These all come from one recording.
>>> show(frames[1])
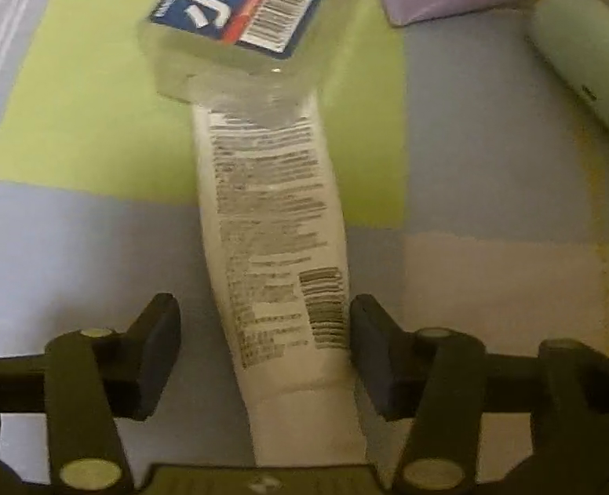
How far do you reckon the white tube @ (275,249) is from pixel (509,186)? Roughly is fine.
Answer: 0.09 m
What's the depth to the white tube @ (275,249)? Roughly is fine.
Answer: 0.16 m
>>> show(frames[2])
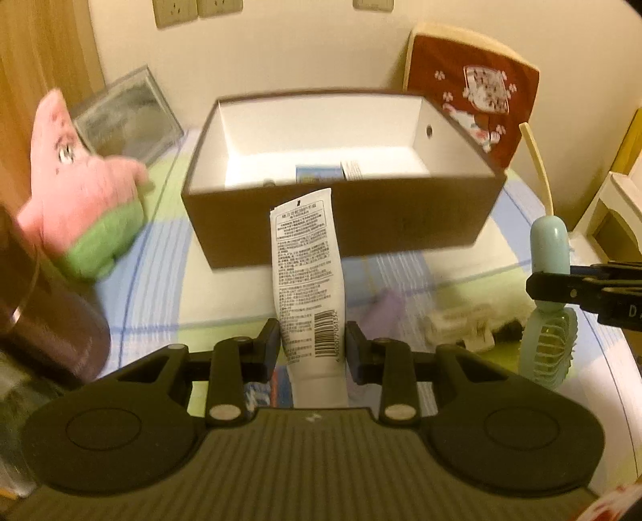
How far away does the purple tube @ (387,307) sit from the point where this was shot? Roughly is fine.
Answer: 0.29 m
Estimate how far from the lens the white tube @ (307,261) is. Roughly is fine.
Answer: 0.16 m
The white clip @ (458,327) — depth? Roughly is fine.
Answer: 0.26 m
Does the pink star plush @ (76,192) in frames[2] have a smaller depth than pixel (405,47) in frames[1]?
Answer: no
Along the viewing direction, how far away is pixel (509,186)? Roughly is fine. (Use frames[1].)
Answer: 0.19 m
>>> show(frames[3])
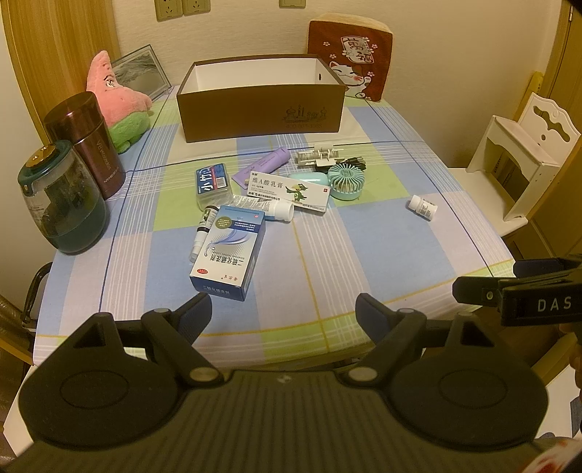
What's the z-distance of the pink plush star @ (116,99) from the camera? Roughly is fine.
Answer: 0.45 m
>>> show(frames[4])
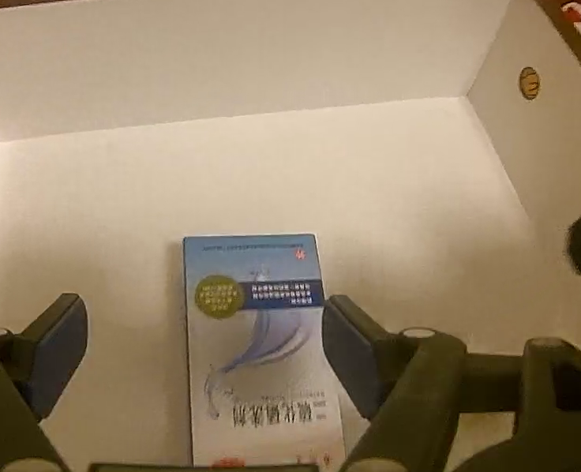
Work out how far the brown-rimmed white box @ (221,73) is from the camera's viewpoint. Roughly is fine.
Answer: 0.33 m
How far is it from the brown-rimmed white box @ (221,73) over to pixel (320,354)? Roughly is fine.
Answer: 0.17 m
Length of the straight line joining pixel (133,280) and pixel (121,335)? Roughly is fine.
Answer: 0.03 m
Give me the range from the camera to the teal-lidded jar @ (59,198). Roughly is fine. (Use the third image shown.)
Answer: 0.28 m
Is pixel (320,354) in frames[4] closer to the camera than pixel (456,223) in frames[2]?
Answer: yes
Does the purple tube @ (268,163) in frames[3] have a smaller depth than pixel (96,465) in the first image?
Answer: no
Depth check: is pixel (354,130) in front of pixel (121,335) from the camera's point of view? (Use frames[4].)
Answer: no
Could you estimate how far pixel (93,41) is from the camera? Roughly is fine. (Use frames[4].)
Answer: 0.28 m
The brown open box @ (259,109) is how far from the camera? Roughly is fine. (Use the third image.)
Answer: 0.51 m
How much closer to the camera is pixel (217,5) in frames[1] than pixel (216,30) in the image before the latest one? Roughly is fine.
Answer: 0.49 m
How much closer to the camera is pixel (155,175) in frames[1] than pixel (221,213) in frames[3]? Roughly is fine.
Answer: 0.17 m
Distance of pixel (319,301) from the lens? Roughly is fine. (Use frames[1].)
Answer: 0.16 m
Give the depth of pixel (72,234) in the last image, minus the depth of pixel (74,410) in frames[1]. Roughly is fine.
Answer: 0.23 m
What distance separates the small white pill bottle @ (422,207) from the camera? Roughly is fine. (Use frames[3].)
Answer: 0.41 m
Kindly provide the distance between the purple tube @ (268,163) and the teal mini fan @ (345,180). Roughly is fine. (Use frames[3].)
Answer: 0.14 m
